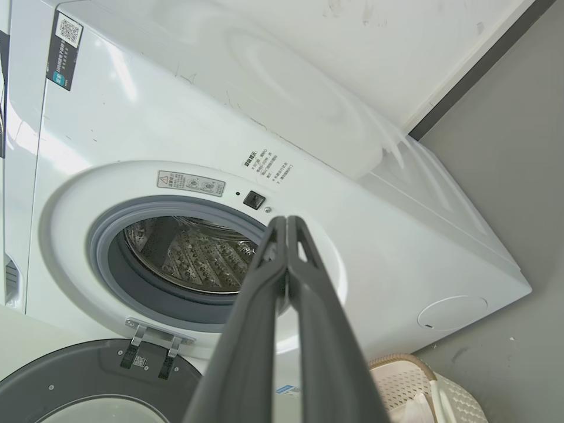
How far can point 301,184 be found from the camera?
33.3cm

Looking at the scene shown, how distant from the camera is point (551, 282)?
455 millimetres

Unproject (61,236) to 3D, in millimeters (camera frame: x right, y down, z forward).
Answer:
(-332, 37, 431)

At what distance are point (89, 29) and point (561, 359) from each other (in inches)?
27.57

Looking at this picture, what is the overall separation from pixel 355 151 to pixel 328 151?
0.076 m

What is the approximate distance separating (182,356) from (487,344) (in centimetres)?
58.8

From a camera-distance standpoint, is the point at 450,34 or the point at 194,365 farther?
the point at 450,34

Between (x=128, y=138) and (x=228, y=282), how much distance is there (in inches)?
18.81

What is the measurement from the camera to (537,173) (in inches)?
21.71

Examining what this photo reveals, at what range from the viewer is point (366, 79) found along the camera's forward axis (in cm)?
82.1

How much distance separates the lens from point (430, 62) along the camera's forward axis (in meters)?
0.780

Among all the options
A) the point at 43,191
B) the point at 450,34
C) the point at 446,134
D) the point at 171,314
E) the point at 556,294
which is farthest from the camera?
the point at 446,134

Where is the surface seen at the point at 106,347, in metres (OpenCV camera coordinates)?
(-0.329, 0.255, 0.539)

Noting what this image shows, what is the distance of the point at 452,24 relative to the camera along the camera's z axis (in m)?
0.717

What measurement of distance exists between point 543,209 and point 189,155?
61.1cm

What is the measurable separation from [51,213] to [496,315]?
2.407 feet

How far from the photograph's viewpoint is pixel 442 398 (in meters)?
0.388

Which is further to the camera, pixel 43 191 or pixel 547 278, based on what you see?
pixel 547 278

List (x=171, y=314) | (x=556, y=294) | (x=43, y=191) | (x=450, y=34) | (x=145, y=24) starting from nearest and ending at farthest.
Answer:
(x=145, y=24), (x=43, y=191), (x=556, y=294), (x=171, y=314), (x=450, y=34)

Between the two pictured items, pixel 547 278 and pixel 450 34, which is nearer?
pixel 547 278

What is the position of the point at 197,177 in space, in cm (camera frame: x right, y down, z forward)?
(-10.4, -4.2, 35.5)

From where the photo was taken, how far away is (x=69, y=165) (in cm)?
33.2

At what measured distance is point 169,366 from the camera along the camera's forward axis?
574 millimetres
